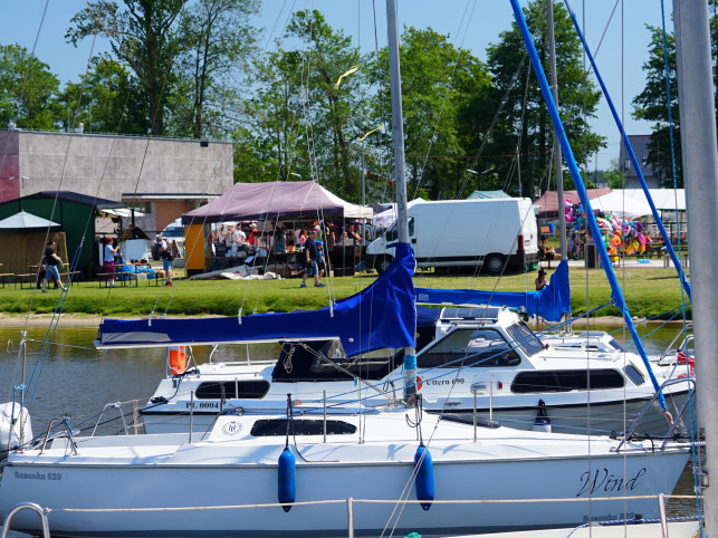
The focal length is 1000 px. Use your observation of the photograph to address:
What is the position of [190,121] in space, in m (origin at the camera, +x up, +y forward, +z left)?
(8.11, 54.16, 9.24)

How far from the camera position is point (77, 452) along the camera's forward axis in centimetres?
1176

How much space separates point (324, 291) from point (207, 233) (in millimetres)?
11623

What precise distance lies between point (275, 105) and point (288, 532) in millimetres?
31674

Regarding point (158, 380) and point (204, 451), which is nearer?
point (204, 451)

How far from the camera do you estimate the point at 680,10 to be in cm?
644

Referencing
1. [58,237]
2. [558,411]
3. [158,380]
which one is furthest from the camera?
[58,237]

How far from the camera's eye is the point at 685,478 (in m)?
14.5

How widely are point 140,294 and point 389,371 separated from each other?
18.6 m

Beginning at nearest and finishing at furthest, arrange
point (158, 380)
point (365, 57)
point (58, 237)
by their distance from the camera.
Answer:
point (158, 380)
point (58, 237)
point (365, 57)

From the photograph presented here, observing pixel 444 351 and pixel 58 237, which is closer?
pixel 444 351

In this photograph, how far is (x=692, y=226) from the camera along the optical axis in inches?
254

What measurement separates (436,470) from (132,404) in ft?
32.1

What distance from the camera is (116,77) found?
2812 inches

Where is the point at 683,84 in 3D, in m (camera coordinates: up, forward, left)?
(1.17, 6.44, -2.05)

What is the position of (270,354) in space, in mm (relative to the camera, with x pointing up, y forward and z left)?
(-2169, 25200, 2241)

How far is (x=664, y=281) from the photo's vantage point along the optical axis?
3078cm

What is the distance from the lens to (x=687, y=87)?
6378mm

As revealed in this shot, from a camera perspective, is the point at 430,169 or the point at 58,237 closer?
the point at 58,237

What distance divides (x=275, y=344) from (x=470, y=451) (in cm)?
1556

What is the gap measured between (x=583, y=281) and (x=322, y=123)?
26779 millimetres

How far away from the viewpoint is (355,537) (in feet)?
37.0

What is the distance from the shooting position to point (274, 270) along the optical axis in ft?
124
